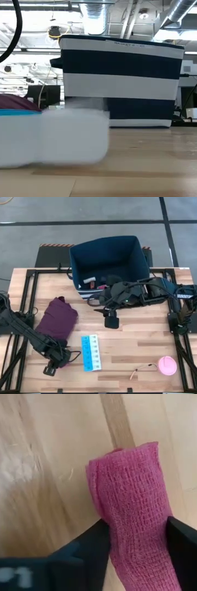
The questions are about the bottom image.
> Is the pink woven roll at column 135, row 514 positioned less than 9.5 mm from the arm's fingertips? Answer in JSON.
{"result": false}
